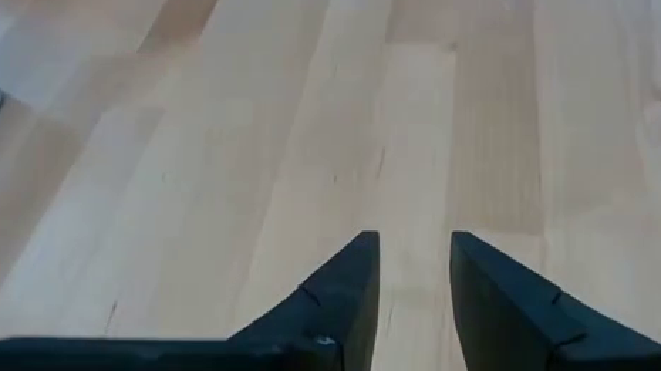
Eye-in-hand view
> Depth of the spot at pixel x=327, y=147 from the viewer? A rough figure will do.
26 centimeters
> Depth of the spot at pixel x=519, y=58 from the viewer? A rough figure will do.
26 centimeters
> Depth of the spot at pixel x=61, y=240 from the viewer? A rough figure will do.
27 centimeters
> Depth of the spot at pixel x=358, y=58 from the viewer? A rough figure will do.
29 centimeters
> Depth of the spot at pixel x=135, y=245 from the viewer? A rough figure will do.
25 centimeters
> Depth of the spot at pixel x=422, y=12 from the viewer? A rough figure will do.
30 centimeters
